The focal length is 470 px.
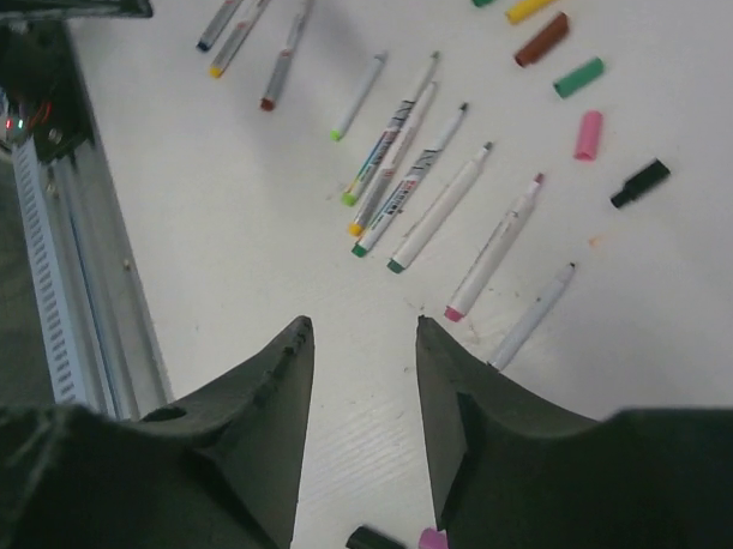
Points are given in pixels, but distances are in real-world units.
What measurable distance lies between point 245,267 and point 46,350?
0.759 feet

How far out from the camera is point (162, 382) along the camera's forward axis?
1.263ft

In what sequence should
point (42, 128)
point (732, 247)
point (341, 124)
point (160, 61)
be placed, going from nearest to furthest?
point (732, 247) < point (341, 124) < point (160, 61) < point (42, 128)

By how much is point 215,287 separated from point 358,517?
8.14 inches

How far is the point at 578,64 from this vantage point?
315mm

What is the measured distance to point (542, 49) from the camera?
32.0cm

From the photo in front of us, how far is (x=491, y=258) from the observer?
0.988 ft

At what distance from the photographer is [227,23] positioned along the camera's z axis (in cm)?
44.3

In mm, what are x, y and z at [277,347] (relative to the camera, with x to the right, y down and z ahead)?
(-22, 18, 115)

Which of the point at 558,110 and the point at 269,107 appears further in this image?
the point at 269,107

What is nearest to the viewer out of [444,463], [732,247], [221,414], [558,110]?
[221,414]

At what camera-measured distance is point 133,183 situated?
44.5 centimetres

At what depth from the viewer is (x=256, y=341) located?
0.361m

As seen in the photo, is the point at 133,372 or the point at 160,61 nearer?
the point at 133,372

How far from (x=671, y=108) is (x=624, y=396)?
0.595ft

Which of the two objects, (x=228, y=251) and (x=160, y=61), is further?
(x=160, y=61)

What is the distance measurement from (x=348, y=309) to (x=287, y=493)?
0.239m

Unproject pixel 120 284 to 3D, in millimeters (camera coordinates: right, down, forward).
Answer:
(-224, 9, 425)

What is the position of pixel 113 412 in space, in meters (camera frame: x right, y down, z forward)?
(-0.215, 0.118, 0.395)

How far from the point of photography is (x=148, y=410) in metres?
0.385

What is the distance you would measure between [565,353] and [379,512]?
15.6 cm

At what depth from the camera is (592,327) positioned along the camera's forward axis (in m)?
0.279

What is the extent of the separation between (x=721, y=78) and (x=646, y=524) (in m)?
0.347
